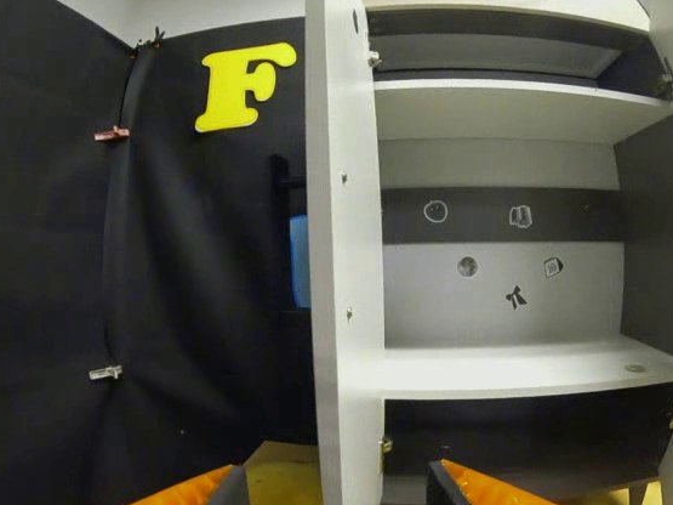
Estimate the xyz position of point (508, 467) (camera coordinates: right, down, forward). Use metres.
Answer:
(0.282, 0.387, 0.489)

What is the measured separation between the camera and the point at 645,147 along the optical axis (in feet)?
1.672

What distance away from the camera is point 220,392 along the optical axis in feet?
3.180

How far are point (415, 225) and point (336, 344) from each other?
21.34 inches

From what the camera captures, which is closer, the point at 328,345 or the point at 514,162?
the point at 328,345

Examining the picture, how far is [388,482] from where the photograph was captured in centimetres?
48.9

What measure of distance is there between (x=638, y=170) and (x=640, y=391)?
45.7 cm

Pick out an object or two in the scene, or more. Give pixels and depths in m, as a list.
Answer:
- light grey two-door cabinet (519,373): 0.479 m

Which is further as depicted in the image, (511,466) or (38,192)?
(38,192)

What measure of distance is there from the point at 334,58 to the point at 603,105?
481 millimetres

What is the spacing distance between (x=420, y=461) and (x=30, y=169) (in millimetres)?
1076

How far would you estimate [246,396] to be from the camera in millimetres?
967

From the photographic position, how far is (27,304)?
666 mm

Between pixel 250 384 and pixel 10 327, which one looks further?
pixel 250 384

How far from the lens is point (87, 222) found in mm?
878

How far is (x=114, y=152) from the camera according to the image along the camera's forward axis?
0.971 meters

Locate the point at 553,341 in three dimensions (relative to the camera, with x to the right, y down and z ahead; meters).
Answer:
(0.422, 0.187, 0.648)

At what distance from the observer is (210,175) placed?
3.255 feet
